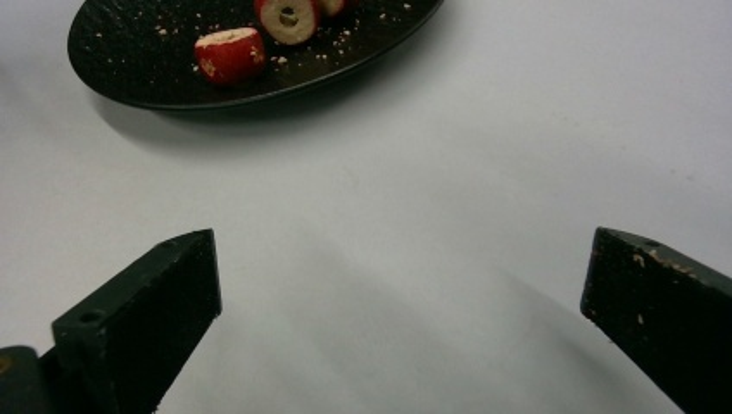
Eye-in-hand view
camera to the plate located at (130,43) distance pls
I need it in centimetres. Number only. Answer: 19.4
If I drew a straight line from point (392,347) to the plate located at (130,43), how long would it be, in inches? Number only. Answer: 7.9
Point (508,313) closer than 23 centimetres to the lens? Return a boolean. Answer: true
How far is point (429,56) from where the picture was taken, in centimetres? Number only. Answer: 18.4
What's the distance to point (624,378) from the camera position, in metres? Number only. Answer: 0.098
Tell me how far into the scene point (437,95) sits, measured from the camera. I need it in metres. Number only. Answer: 0.167
